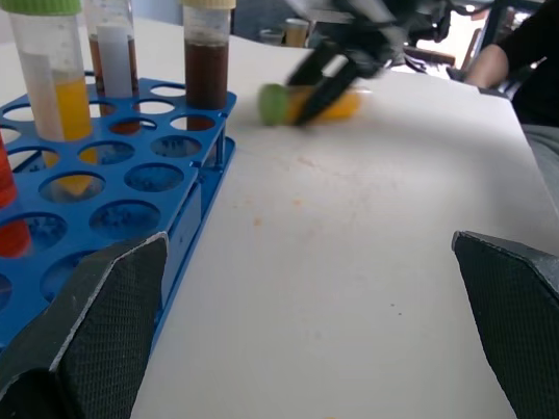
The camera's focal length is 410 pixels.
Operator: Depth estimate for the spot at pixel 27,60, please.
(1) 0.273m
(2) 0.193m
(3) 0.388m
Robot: 2
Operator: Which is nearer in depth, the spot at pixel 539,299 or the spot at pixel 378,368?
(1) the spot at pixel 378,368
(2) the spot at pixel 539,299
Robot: 2
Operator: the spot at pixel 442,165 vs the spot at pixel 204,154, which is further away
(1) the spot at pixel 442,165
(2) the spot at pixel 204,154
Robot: 1
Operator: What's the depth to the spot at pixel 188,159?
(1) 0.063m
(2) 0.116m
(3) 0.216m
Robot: 3
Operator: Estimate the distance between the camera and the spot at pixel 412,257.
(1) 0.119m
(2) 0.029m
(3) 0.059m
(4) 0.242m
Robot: 4
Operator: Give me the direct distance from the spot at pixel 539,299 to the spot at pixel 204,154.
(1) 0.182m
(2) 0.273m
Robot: 1
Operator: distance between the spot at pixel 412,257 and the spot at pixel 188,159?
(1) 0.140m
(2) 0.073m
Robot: 1
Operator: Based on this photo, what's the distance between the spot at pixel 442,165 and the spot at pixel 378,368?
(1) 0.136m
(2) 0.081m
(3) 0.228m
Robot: 3
